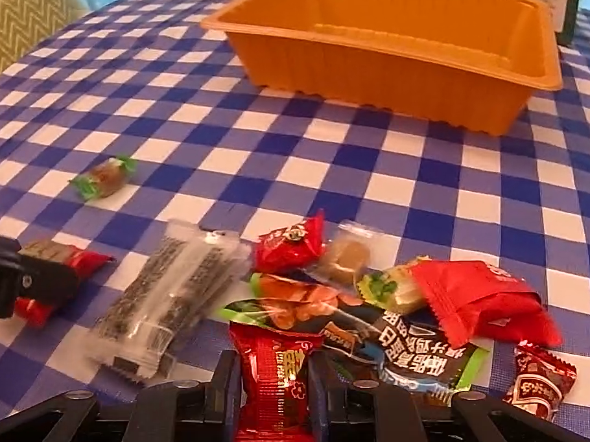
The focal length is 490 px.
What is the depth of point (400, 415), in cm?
8.2
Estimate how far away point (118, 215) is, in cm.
29.5
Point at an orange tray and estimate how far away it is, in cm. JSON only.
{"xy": [412, 19], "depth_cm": 45.3}
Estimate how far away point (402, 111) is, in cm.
35.4
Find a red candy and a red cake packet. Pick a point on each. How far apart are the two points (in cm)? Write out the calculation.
Red candy: pixel (294, 247), depth ≈ 23.9 cm
Red cake packet: pixel (474, 300), depth ≈ 19.3 cm
Gap across the image ≈ 7.8 cm
Depth gap = 23.9 - 19.3 = 4.6 cm
Distance = sqrt(gap across the image^2 + depth gap^2) = sqrt(7.8^2 + 4.6^2) = 9.1 cm
